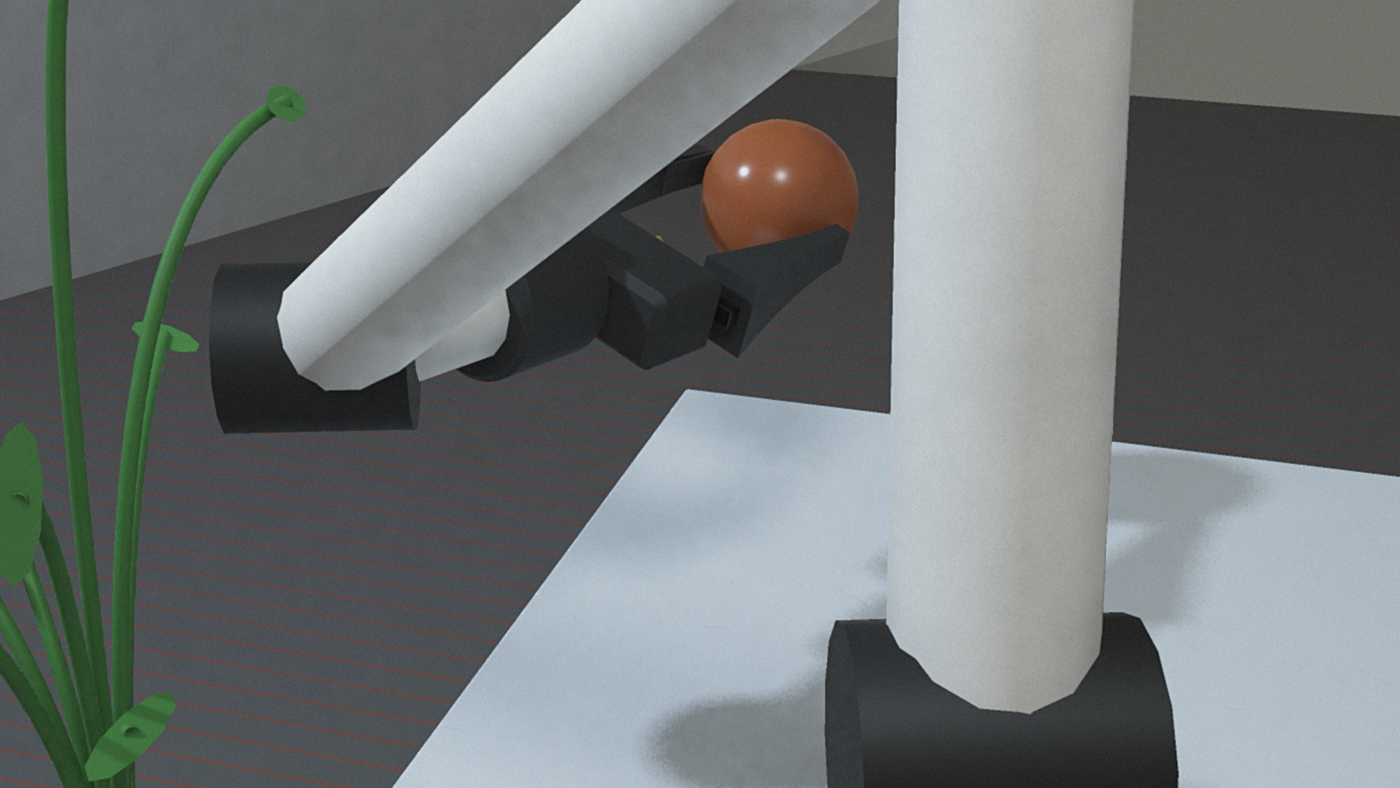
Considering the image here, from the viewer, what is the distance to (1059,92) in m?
0.347

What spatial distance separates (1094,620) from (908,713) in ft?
0.144

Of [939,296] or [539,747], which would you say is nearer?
[939,296]

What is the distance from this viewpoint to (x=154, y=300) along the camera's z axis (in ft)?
1.406

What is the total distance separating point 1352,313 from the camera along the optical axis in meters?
3.094

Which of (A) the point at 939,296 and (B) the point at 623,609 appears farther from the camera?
(B) the point at 623,609

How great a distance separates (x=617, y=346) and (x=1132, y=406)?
83.95 inches

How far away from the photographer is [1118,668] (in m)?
0.385

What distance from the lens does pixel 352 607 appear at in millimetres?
2190

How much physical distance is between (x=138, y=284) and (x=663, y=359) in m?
2.648

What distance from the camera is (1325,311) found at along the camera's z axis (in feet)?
10.177

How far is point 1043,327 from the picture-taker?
0.358 metres

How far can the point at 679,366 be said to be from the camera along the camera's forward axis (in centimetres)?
286.6

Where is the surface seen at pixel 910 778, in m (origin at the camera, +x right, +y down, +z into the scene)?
(0.043, 0.078, 0.373)

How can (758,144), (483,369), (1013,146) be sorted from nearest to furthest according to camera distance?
(1013,146) → (483,369) → (758,144)

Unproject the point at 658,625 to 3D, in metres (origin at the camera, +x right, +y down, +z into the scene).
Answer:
(-0.018, 0.102, 0.815)

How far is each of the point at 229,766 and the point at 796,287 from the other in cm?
130.6

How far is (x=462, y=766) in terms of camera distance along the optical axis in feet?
2.353

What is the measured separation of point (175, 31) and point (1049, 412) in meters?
3.094

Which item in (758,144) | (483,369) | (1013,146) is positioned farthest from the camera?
(758,144)

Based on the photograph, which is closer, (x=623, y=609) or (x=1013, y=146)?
(x=1013, y=146)

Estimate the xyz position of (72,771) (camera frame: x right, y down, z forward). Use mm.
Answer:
(-146, 88, 429)

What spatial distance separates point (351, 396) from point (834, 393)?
217.8 cm
